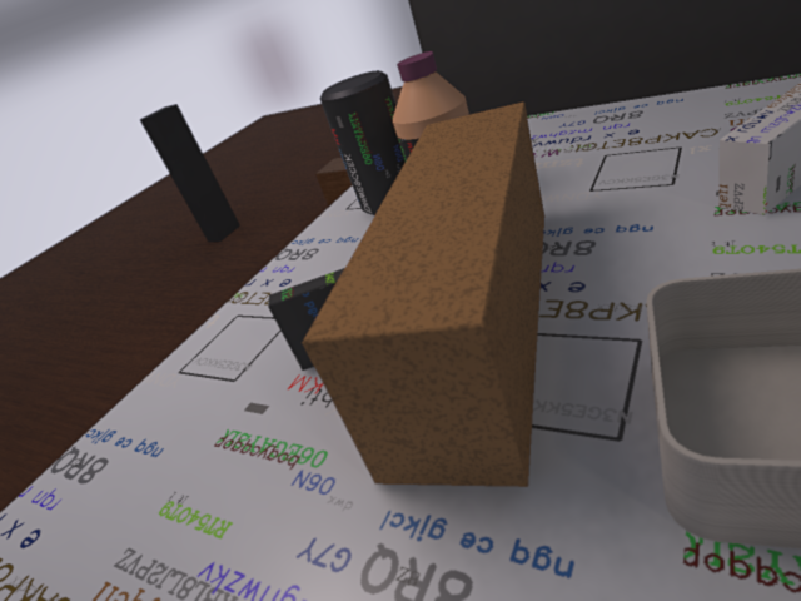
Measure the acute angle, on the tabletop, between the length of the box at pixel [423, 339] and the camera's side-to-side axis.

76°

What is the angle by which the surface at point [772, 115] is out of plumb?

90°

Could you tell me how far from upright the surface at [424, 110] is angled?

35°

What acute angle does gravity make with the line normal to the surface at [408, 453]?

90°

